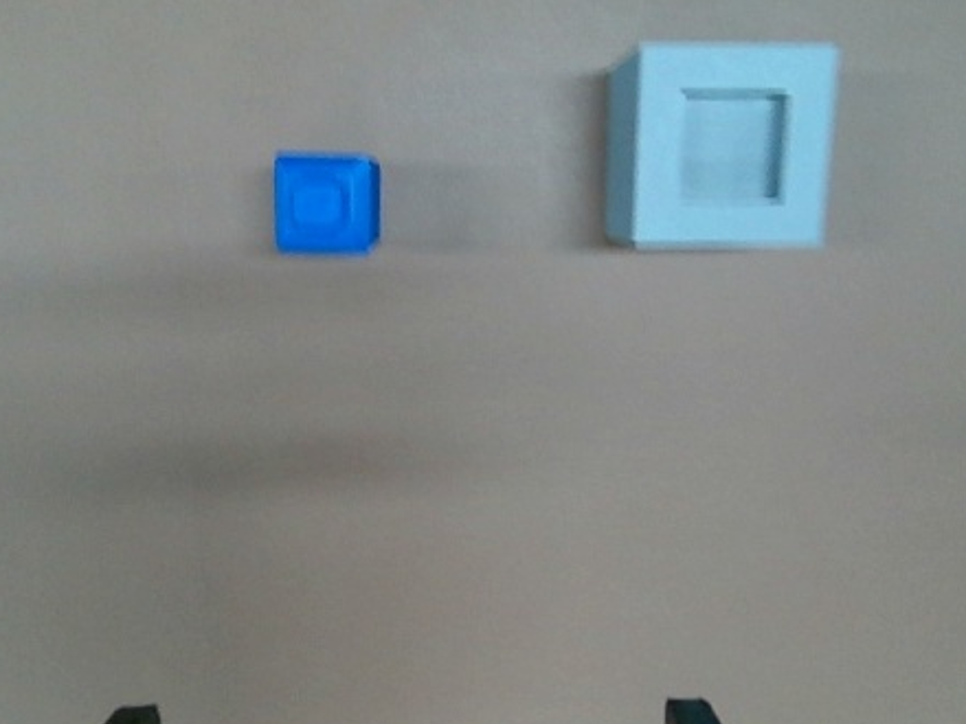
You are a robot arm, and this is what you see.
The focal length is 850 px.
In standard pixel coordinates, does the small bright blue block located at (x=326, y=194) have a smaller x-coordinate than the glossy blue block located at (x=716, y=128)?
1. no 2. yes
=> 2.
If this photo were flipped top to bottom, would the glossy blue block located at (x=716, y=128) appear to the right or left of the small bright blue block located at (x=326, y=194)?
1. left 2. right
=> 2.
